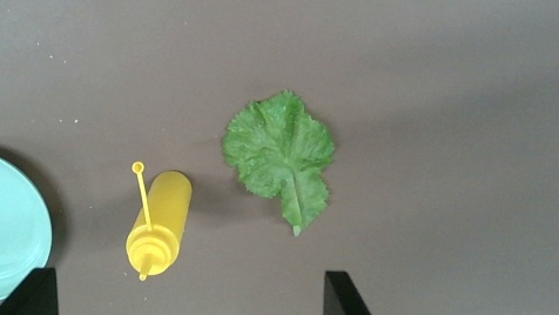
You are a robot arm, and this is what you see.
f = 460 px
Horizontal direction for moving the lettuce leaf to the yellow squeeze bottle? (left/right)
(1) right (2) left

2

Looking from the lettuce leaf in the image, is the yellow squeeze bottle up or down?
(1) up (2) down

2

